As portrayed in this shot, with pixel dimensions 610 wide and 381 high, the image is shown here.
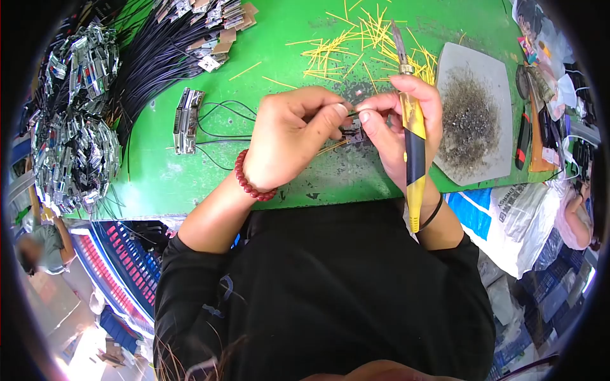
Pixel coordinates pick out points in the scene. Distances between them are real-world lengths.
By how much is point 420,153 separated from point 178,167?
0.339 metres

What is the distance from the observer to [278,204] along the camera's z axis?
29.9 cm

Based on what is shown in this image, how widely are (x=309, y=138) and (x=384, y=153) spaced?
71 millimetres

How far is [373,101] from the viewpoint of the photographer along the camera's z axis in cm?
15.7

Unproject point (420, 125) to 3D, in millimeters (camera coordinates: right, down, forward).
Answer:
(95, -58, 138)

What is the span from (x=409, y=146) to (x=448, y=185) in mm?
214

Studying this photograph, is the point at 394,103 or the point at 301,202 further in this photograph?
the point at 301,202

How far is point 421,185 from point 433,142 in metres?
0.042

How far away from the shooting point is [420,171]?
153mm

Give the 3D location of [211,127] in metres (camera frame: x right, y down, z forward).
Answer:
(-0.144, -0.098, 0.251)

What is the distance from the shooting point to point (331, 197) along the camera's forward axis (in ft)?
0.966

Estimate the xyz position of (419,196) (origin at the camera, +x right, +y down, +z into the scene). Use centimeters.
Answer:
(10.1, 0.2, 15.8)

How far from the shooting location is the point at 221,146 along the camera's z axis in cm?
26.3

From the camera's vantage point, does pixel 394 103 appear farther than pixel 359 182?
No

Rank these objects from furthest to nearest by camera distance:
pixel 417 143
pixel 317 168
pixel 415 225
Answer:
pixel 317 168, pixel 415 225, pixel 417 143

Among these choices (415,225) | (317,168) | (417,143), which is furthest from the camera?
(317,168)

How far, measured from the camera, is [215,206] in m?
0.209

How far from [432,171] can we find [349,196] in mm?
150

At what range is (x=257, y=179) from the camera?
0.567 feet

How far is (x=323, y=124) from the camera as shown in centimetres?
16.0

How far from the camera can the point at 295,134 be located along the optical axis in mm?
155

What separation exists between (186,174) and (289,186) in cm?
17.6
